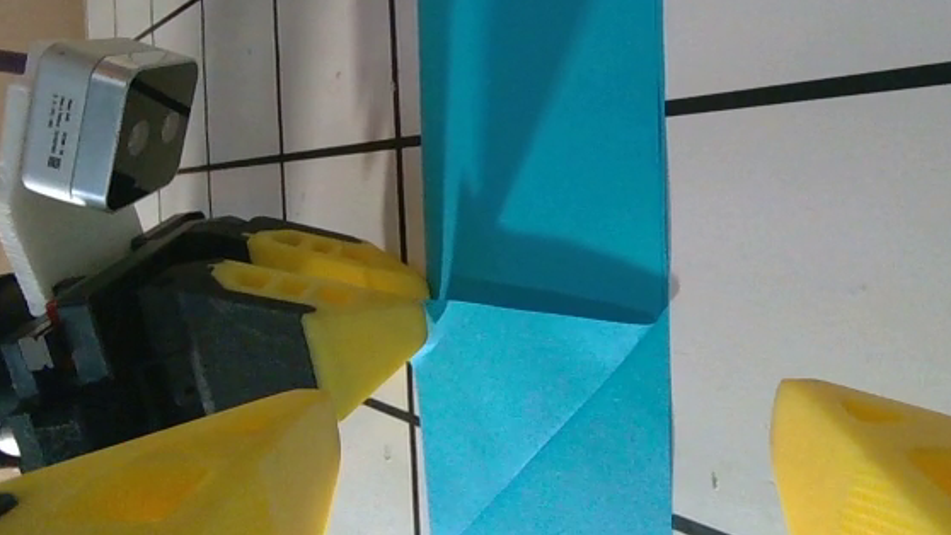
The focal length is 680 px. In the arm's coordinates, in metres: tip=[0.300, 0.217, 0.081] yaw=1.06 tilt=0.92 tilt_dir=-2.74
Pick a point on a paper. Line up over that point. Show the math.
Paper: at (544, 389)
Going straight down, the gripper lands at: (787, 343)
Error right in the image ≈ -0.074 m
Error up in the image ≈ -0.023 m
Image right, in the arm's axes = (cos(yaw), sin(yaw)) = (cos(1.06), sin(1.06)) = (0.489, 0.872)
Image up, in the arm's axes = (-sin(yaw), cos(yaw)) = (-0.872, 0.489)
Move = error right × image right + error up × image up = -0.074 × (0.489, 0.872) + (-0.023) × (-0.872, 0.489) = (-0.016, -0.076) m
Goal = tip + move = (0.300, 0.217) + (-0.016, -0.076) = (0.284, 0.141) m
Length of the move = √((-0.016)² + (-0.076)²) = 0.078 m
Lined up already (within 0.02 m)? 0.078 ≥ 0.02, so no
